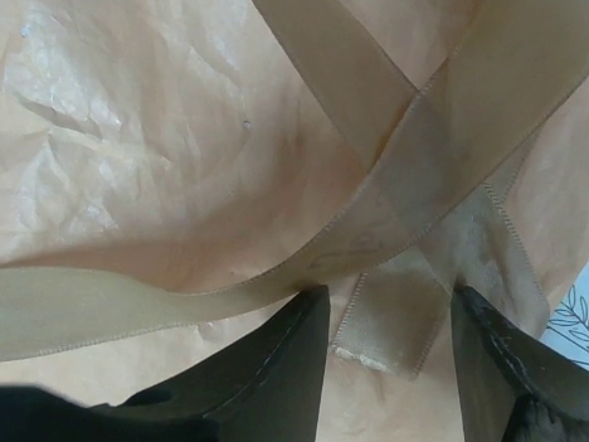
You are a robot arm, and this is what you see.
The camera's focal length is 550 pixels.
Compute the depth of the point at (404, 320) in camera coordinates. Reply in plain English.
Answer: Looking through the camera, the point at (404, 320) is about 144 mm away.
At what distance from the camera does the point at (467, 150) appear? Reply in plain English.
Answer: The camera is separated from the point at (467, 150) by 122 mm.
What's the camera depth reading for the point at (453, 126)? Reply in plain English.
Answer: The point at (453, 126) is at a depth of 122 mm.
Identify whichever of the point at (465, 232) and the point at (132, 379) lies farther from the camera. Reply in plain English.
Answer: Given the point at (465, 232) and the point at (132, 379), the farther one from the lens is the point at (132, 379).
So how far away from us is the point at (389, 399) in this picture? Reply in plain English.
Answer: The camera sees the point at (389, 399) at a depth of 155 mm.
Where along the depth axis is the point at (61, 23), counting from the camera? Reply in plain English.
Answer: The photo places the point at (61, 23) at a depth of 145 mm.
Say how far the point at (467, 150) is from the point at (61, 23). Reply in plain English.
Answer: Taking depth into account, the point at (467, 150) and the point at (61, 23) are 104 mm apart.
